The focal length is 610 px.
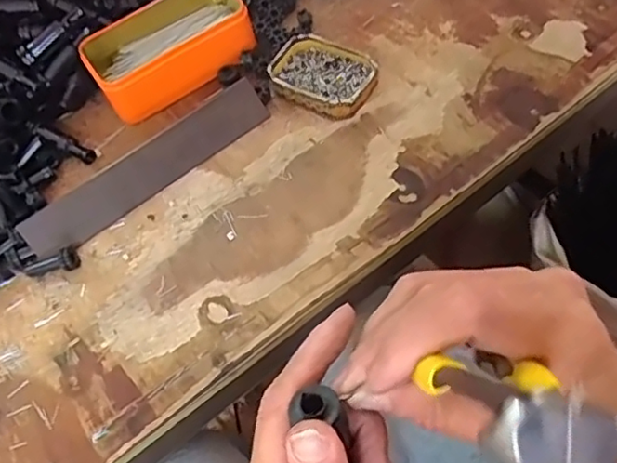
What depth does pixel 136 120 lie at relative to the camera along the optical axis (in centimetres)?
53.5

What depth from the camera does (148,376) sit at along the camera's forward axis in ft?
1.37

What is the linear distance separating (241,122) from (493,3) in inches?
9.82

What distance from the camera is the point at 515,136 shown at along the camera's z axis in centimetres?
47.3

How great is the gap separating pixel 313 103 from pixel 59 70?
0.738 feet

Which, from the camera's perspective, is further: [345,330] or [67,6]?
[67,6]

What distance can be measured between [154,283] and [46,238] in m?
0.10

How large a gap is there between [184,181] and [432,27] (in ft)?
0.84

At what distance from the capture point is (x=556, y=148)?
3.196 ft

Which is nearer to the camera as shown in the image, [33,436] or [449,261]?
[33,436]

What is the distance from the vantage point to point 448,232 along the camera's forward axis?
119.8 centimetres

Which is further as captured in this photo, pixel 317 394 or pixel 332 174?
pixel 332 174

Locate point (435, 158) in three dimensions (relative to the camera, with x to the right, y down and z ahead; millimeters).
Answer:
(98, -57, 474)

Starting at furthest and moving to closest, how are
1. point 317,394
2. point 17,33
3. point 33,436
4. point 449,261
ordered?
point 449,261 > point 17,33 > point 33,436 > point 317,394

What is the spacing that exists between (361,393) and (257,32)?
41.7 centimetres

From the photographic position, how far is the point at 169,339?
1.409ft

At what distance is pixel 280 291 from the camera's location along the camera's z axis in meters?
0.44

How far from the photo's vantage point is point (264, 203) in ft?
1.57

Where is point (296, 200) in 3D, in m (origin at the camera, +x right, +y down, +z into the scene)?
(-0.009, -0.024, 0.477)

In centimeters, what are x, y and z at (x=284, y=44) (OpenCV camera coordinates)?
(-2.1, -16.4, 53.6)

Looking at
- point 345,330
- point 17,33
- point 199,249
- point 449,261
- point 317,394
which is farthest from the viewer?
point 449,261

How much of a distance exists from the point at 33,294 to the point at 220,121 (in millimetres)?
199

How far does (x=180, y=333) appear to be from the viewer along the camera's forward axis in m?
0.43
